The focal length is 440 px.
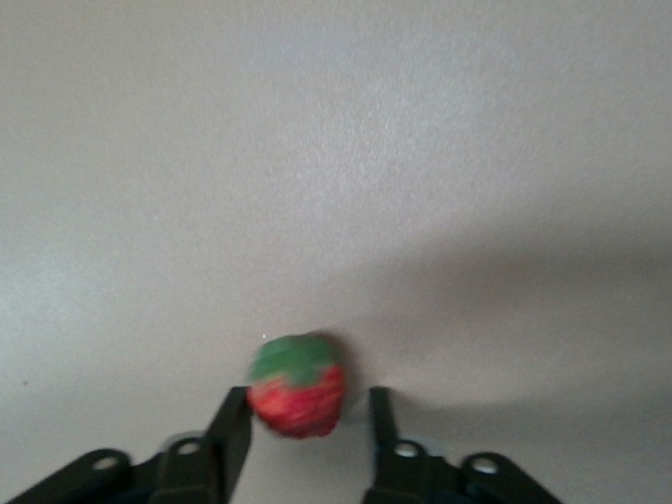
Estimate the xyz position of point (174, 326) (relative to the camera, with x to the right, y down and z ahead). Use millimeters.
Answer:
(-68, 31, 185)

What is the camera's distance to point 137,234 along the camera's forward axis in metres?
0.186

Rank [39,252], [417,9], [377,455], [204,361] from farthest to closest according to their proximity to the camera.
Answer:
[39,252]
[204,361]
[417,9]
[377,455]

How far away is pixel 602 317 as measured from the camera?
13.4cm

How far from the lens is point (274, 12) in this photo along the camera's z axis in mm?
158

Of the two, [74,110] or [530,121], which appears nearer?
[530,121]

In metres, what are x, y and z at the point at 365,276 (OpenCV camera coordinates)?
(0.010, 0.008, 0.157)

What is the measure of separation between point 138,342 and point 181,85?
4.29 inches

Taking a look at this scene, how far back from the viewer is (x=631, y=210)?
129 millimetres

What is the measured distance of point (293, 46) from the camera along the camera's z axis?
6.17 inches

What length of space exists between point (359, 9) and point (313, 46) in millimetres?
19

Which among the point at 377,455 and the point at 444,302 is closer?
the point at 377,455

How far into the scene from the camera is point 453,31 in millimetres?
140

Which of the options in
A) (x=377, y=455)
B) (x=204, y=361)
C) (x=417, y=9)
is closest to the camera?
(x=377, y=455)

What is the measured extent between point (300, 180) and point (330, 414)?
3.22 inches

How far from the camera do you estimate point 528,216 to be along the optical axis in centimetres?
13.8

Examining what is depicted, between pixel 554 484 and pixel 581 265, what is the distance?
73mm

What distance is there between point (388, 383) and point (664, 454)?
87mm

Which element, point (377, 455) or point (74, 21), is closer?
point (377, 455)

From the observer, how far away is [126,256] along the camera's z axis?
0.189m

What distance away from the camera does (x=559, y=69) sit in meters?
0.131

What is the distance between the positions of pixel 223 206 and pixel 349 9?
0.084m

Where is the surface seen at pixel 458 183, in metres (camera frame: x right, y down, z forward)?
(0.040, -0.022, 0.144)
